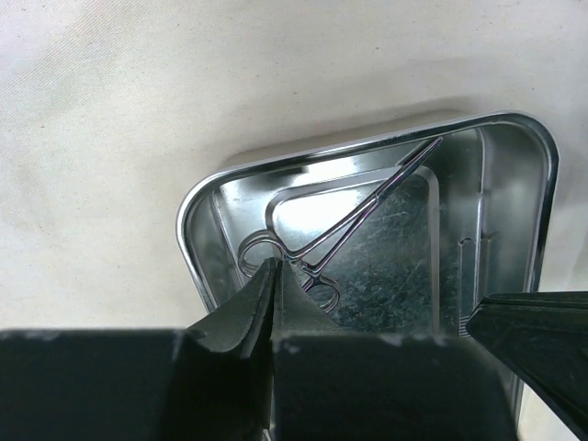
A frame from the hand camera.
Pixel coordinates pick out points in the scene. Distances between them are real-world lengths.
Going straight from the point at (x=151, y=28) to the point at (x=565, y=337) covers 0.197m.
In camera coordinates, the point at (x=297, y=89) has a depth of 0.169m.
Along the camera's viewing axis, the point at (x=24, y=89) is 0.161m out.
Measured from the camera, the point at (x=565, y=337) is 0.119m away.
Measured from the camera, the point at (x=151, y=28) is 0.153m away.
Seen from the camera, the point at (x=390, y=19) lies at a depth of 0.157m.
